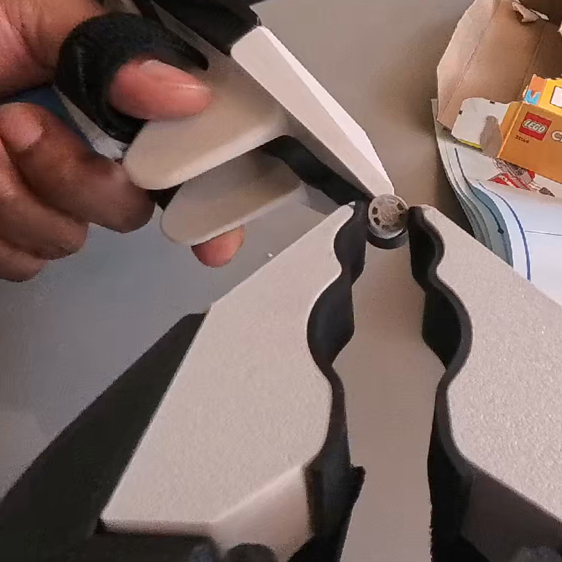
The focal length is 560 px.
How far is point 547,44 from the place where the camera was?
0.40 m

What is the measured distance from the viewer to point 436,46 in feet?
1.30

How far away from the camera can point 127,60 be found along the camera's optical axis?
16.4 centimetres

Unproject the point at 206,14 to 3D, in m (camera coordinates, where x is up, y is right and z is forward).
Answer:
(0.080, -0.020, 0.172)

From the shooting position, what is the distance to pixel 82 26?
6.65 inches

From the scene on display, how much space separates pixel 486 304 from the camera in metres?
0.09

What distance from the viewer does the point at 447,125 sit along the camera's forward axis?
0.33 meters

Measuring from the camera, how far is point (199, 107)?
17.0cm

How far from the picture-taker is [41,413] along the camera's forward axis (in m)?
0.24

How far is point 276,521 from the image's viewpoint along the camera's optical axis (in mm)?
70
